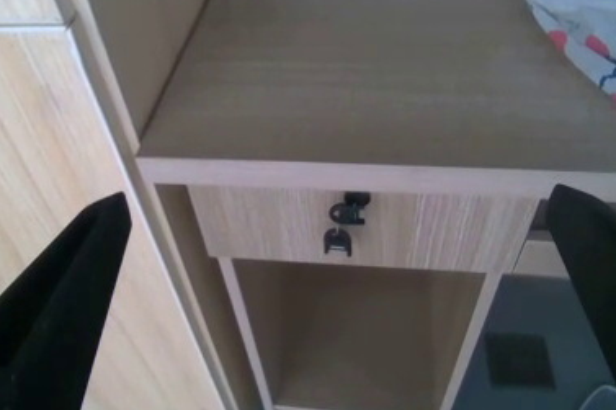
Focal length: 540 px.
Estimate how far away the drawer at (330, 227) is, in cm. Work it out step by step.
True size: about 27.1 cm
Edge pixels: (200, 223), (525, 235)
Size in the image = sqrt((525 - 200)^2 + (235 - 223)^2) = 325 px
Distance from the camera = focal length * true size / size in the image = 540 * 27.1 / 325 = 45.0 cm
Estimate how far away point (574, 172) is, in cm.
36.2
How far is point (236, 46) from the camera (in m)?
0.479
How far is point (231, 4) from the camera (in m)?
0.524
